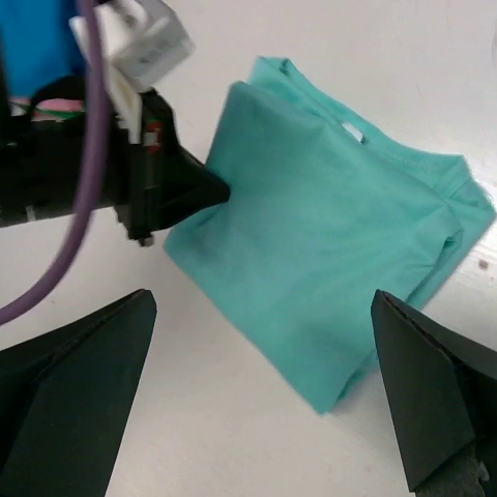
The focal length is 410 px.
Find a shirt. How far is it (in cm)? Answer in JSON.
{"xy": [331, 238], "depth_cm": 33.8}
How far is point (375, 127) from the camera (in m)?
0.332
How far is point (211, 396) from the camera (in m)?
0.402
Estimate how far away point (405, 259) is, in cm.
30.7
